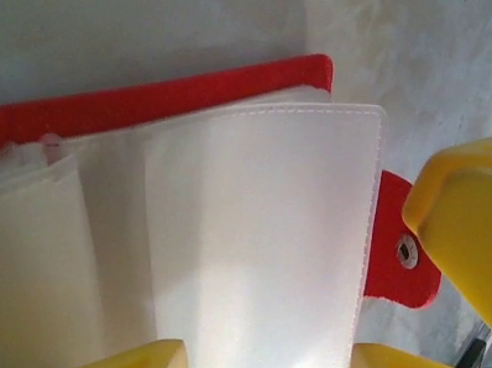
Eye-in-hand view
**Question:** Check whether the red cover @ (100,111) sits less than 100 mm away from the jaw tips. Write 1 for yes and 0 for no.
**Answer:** 1

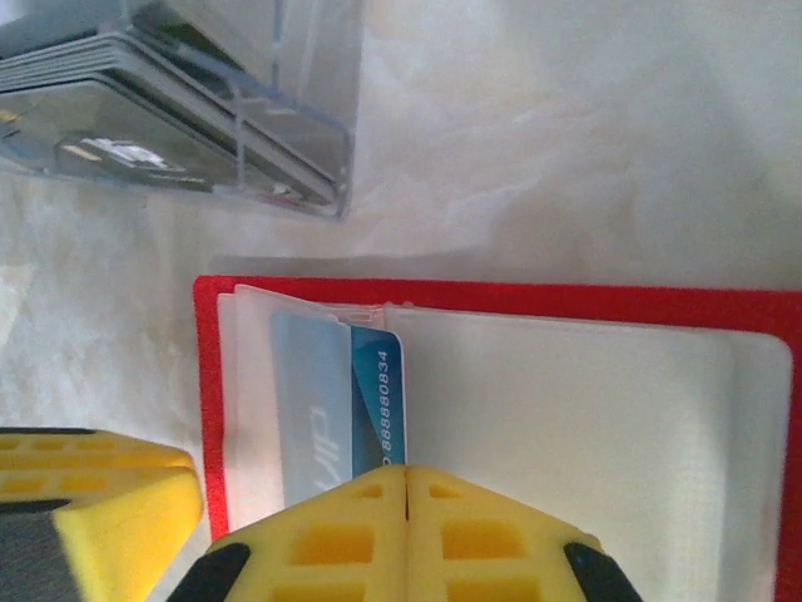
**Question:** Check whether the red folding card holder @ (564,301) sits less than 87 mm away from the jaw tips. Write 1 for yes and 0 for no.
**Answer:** 1

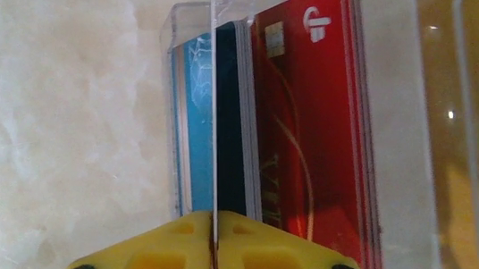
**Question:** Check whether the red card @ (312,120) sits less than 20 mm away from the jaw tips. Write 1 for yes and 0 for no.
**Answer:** 0

